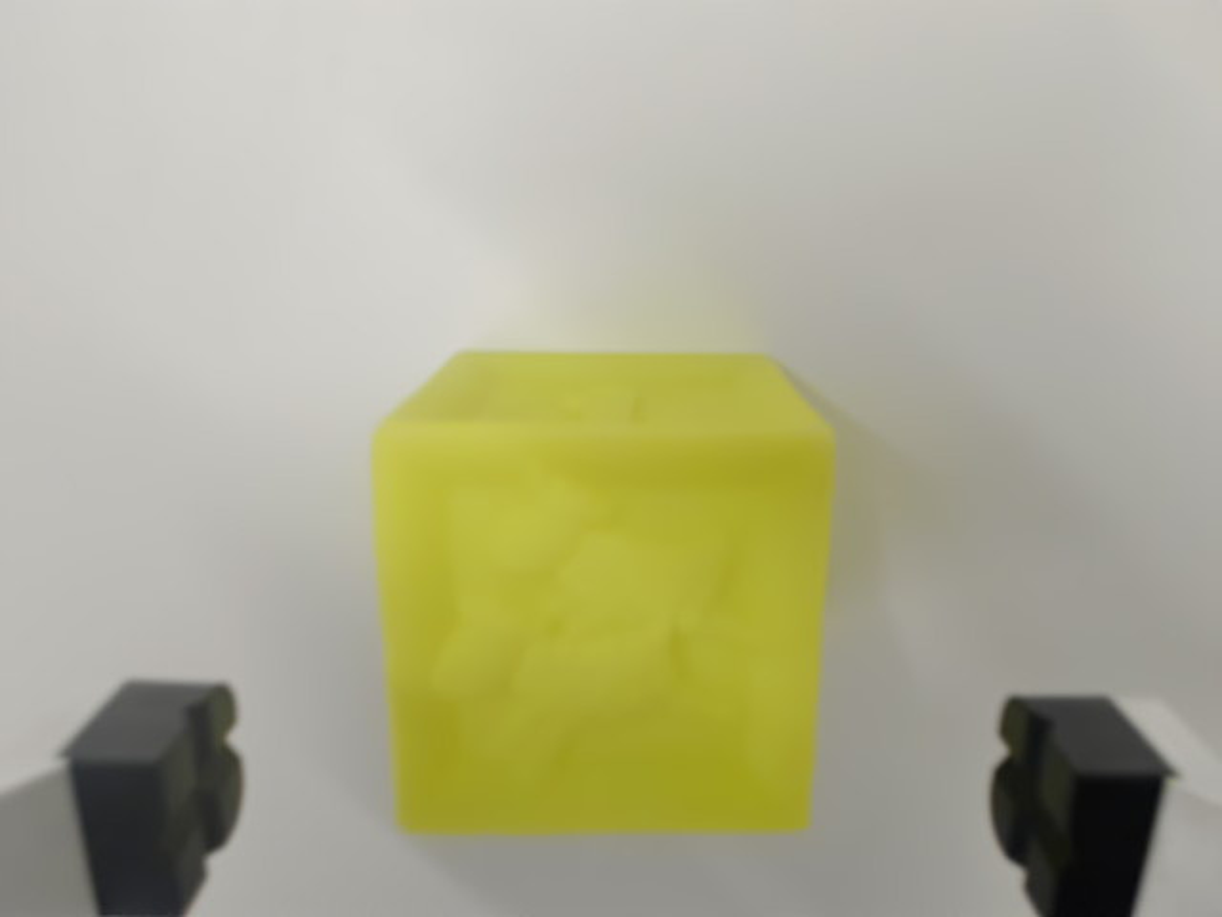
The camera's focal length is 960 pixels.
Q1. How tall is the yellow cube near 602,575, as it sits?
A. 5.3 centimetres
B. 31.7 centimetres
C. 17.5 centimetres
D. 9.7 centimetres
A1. A

